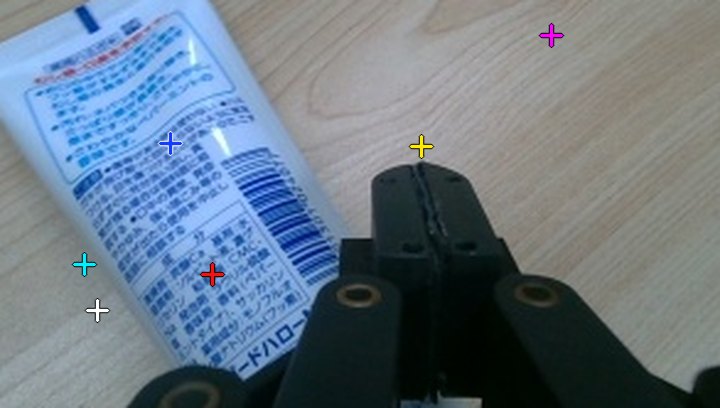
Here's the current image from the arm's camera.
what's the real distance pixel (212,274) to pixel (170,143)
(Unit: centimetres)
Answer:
3.1 cm
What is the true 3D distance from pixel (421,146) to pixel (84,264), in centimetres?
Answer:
8.8 cm
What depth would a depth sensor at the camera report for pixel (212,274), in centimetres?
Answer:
11.5 cm
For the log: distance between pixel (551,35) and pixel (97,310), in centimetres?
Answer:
14.4 cm
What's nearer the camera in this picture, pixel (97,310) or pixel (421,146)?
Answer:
pixel (97,310)
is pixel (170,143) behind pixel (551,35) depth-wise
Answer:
no
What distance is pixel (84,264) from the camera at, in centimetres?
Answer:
12.4 cm
